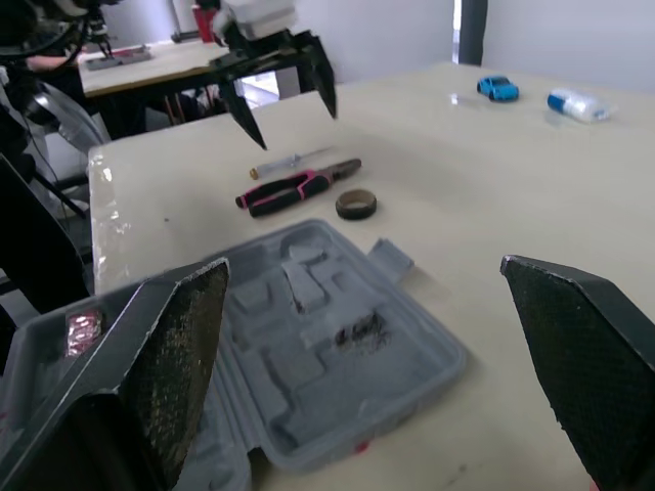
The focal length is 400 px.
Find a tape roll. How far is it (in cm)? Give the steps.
Position in the image: (355, 205)
Opposite edges: (336, 205), (376, 205)
Apparent span = 376 − 336 = 40 px
Actual span ≈ 3.8 cm
Depth = focal length × actual span ÷ apparent span = 400 × 3.8 ÷ 40 = 38.0 cm
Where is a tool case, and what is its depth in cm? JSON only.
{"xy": [331, 357], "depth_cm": 23.8}
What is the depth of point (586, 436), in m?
0.071
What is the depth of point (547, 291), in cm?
8.3
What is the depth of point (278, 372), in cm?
23.4
